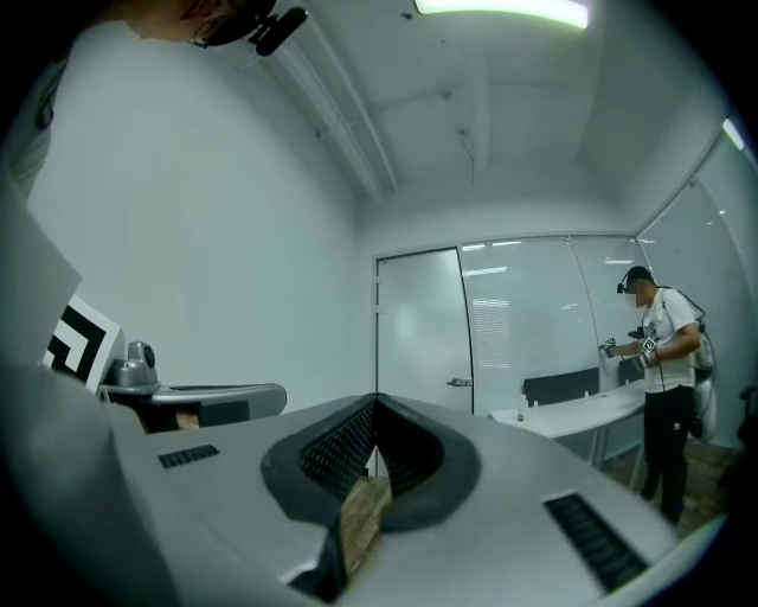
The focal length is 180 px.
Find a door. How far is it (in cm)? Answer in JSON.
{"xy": [421, 332], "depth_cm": 169.1}
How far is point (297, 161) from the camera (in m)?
1.277
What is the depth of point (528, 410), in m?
1.043
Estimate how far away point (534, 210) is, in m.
1.512
